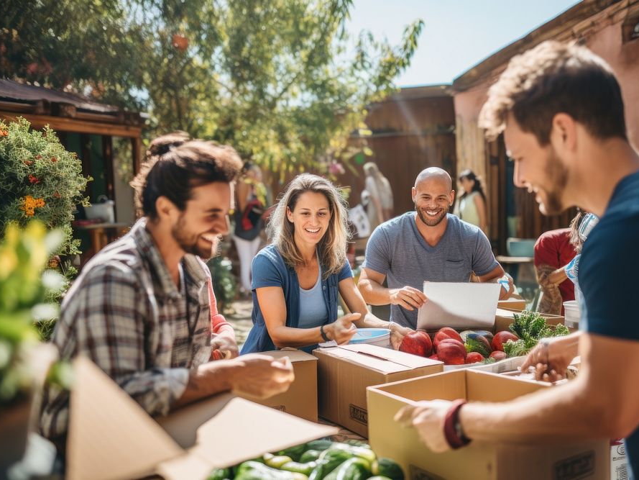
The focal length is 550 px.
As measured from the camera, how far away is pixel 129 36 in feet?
27.8

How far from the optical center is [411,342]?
2.55 meters

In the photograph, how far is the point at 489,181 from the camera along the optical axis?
8.82m

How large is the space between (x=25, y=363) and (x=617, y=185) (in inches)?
46.6

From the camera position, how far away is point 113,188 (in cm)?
847

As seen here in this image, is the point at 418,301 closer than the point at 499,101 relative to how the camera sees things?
No

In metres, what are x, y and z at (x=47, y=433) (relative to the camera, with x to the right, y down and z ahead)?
(-0.67, 0.48, 1.37)

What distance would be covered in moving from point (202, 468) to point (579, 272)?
90 cm

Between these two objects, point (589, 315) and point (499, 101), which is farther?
point (499, 101)

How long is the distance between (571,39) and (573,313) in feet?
14.7

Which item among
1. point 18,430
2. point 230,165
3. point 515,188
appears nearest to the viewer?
point 18,430

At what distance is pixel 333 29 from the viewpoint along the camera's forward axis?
8.99 m

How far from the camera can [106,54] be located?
8.31 m

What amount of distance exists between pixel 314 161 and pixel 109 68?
362 centimetres

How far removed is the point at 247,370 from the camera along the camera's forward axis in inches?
60.0

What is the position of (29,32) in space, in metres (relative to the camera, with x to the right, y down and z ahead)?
(-4.17, -2.98, 8.01)

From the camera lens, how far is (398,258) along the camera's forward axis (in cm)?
374

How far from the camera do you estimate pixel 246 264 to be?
30.5 feet

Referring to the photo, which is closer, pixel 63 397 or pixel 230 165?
pixel 63 397

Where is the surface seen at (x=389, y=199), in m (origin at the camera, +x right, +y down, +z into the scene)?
(1.24, -0.71, 9.72)

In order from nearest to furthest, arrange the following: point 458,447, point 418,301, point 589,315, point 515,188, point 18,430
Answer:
point 18,430 → point 589,315 → point 458,447 → point 418,301 → point 515,188

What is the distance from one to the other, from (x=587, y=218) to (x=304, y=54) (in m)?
6.89

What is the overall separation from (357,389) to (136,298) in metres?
0.99
